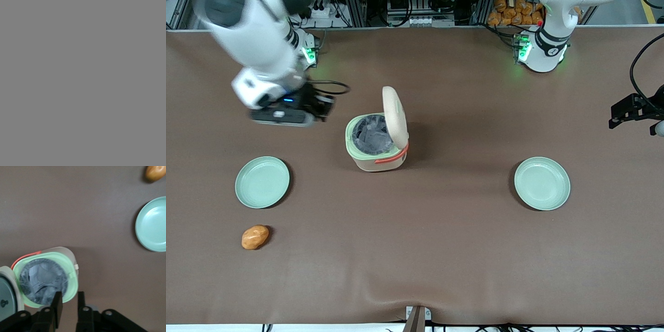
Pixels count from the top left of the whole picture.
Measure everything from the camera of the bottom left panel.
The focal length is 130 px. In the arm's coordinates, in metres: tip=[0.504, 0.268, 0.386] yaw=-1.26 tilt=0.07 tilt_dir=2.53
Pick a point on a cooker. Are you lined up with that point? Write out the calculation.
Cooker: pixel (70, 269)
Where the gripper would land: (82, 246)
Error right in the picture ≈ -0.027 m
Error up in the picture ≈ -0.043 m
Picture right, in the arm's axes = (cos(yaw), sin(yaw)) = (cos(-1.26), sin(-1.26)) = (0.306, -0.952)
Picture up, in the arm's axes = (-sin(yaw), cos(yaw)) = (0.952, 0.306)
Move = error right × picture right + error up × picture up = -0.027 × (0.306, -0.952) + (-0.043) × (0.952, 0.306) = (-0.049, 0.013) m
Goal = tip + move = (0.504, 0.268) + (-0.049, 0.013) = (0.455, 0.281) m
Distance to move = √((-0.049)² + 0.013²) = 0.051 m
Lined up (within 0.02 m)? 0.051 ≥ 0.02, so no
